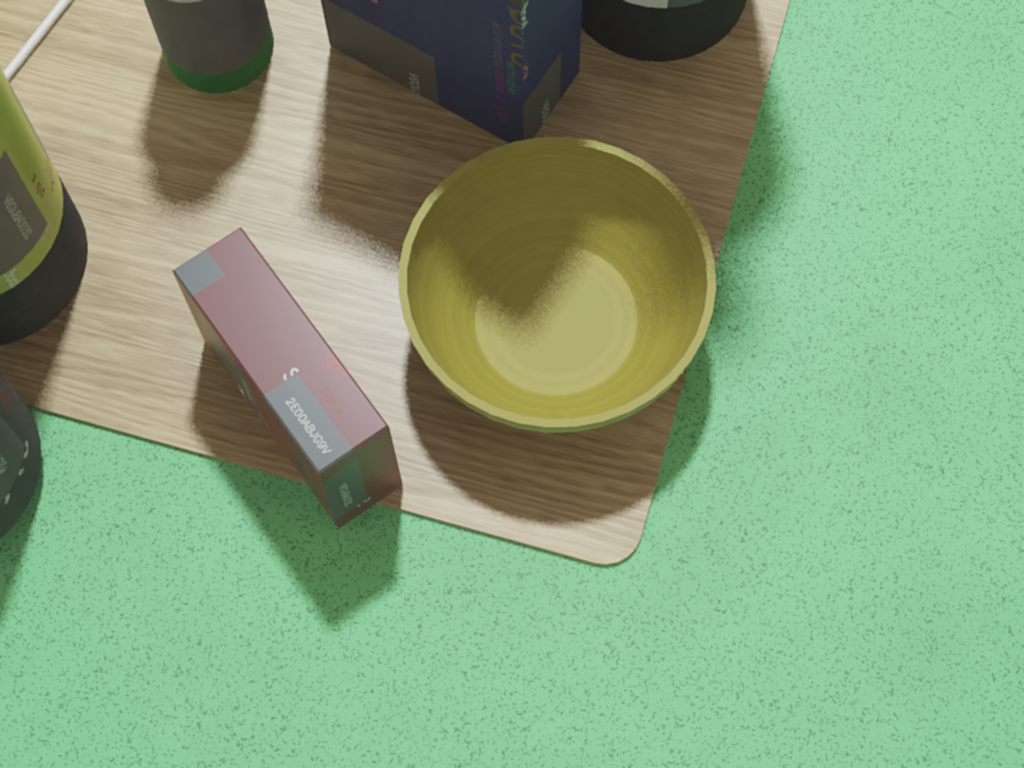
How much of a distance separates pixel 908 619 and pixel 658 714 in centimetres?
9.7

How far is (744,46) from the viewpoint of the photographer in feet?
2.42

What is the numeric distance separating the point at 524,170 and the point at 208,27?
13.1 cm

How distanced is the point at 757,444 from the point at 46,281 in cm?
27.1

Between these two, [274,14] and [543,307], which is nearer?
[543,307]

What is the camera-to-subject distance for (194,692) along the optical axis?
649 millimetres

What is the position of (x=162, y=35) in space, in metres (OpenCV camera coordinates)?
(-0.135, -0.134, 0.703)

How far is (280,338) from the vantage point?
62.3cm

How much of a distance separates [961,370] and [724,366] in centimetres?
8.9

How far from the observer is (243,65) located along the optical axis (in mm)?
720

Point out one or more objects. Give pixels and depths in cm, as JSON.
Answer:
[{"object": "bowl", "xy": [557, 284], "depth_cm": 69.6}]

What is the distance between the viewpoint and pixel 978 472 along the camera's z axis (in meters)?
0.67

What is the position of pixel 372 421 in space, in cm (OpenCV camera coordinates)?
(-4.7, 1.3, 61.1)

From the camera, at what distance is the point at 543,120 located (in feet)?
2.37

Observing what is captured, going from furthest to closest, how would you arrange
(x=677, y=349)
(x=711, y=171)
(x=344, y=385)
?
(x=711, y=171) > (x=677, y=349) > (x=344, y=385)

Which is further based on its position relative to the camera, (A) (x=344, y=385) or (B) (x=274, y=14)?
(B) (x=274, y=14)

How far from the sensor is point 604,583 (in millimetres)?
661

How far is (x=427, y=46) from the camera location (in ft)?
2.26
